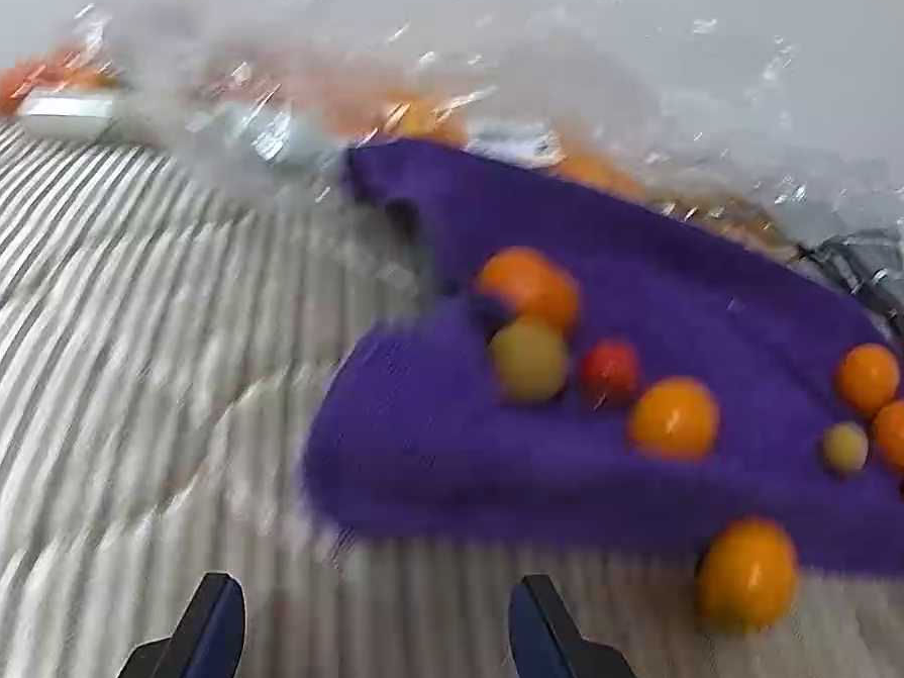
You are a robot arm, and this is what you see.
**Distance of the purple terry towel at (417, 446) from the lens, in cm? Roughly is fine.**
14 cm.

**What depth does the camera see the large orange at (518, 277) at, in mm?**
210 mm.

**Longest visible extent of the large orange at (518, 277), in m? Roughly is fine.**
0.04 m.

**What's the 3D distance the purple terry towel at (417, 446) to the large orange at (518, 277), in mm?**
95 mm.

